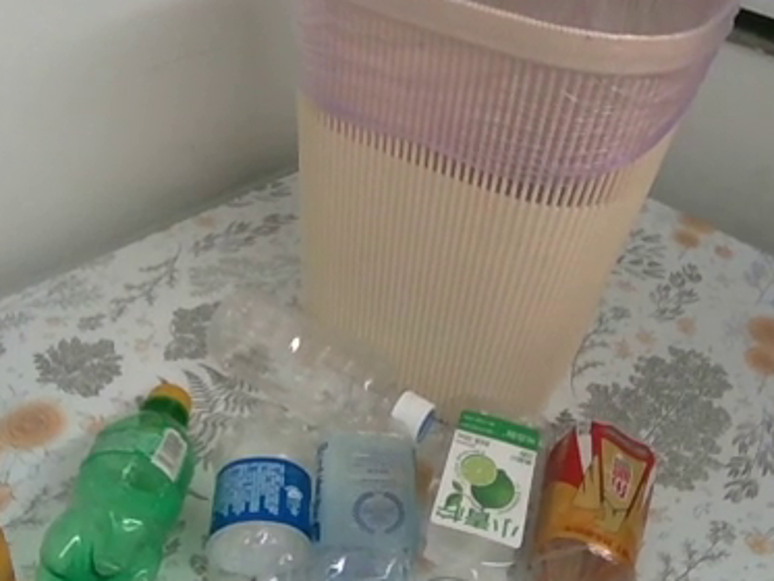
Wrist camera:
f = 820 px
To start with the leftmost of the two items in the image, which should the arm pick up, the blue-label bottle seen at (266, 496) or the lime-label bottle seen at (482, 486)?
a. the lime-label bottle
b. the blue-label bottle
b. the blue-label bottle
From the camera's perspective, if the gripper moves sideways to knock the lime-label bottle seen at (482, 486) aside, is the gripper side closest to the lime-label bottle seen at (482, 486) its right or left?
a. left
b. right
b. right
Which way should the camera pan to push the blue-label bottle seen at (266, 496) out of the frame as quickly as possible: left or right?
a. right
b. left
a. right
